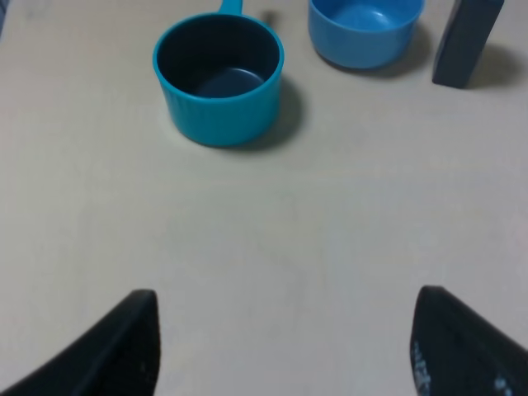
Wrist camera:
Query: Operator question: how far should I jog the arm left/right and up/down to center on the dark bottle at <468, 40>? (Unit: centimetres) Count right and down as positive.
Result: (+17.1, -3.3)
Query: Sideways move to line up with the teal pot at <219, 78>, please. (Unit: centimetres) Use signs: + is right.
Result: -4.9
